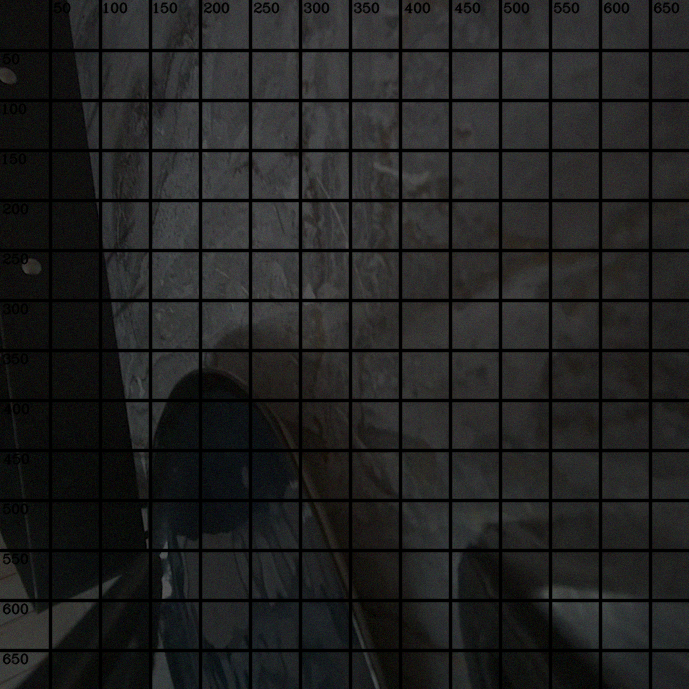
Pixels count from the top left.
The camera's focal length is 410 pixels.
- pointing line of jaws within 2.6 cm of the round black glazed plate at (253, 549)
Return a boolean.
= false
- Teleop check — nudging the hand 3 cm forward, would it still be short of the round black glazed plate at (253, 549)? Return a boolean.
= true
